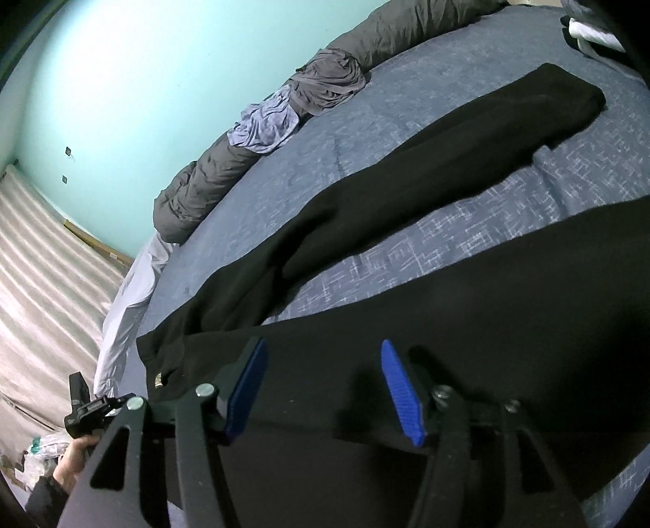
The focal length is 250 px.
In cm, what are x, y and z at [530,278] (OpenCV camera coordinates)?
(10.4, 0.1, 9.4)

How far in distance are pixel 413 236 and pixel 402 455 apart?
0.511 feet

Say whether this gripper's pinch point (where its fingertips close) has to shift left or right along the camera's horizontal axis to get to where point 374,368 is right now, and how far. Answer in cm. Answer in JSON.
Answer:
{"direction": "right", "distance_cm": 2.7}

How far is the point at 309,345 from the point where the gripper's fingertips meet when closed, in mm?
44

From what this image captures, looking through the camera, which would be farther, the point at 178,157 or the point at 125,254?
the point at 125,254

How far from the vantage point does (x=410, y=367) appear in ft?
0.29

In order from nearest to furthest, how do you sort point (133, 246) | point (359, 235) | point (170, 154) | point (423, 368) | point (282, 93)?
point (423, 368), point (359, 235), point (282, 93), point (170, 154), point (133, 246)

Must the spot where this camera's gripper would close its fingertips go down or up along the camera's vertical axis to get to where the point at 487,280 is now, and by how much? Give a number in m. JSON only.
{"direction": "up", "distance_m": 0.035}

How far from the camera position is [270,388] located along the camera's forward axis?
0.17 m

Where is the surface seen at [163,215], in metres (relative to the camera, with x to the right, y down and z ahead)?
(-0.737, -0.284, 0.937)

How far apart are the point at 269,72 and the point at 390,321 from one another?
121.6cm

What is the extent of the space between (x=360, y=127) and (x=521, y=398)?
0.45m

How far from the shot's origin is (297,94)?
0.65 m

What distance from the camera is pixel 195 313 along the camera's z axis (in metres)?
0.32

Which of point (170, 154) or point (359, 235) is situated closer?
point (359, 235)

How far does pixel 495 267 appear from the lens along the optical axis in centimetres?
11.3

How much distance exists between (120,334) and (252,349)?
1.16m

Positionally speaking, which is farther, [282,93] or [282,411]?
[282,93]

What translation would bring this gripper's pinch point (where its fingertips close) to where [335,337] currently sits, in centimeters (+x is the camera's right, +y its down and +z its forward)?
(0.6, 0.3, 3.2)

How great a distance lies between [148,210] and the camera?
52.57 inches

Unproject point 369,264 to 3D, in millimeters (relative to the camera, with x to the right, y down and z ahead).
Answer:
(38, -11, 206)

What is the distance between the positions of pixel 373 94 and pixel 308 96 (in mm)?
283

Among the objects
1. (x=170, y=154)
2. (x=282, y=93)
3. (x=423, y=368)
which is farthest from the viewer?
(x=170, y=154)

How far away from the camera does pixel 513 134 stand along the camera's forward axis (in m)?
0.13

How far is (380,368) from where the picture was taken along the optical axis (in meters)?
0.13

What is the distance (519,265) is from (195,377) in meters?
0.32

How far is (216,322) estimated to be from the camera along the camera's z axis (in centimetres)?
29.1
